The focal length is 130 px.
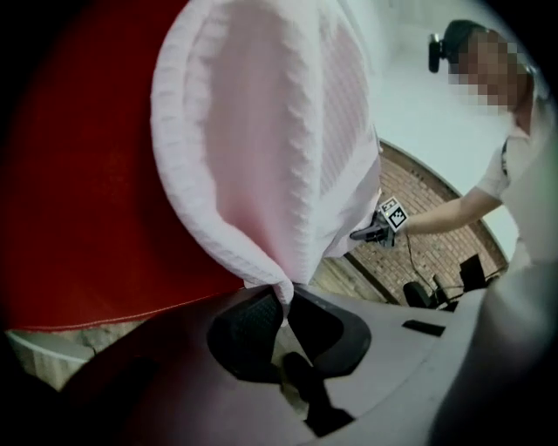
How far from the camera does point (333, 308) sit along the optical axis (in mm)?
66

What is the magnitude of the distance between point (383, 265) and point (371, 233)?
139.3cm

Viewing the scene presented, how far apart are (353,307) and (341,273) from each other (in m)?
1.453

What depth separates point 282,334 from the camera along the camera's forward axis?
57.2 cm

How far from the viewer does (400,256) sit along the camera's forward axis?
47.00 inches

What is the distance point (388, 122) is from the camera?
102.1 cm

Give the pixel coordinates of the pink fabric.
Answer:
[281,293]

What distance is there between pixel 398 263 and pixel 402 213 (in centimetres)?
141.6

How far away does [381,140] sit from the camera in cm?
115.8

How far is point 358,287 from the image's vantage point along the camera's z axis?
1.209m

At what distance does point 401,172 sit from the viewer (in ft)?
3.709

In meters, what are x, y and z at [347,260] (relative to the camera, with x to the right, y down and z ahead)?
(0.846, 0.511, 1.572)

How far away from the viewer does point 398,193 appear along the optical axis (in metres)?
1.180

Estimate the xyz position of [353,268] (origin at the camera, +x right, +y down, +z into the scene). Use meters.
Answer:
(0.885, 0.597, 1.468)
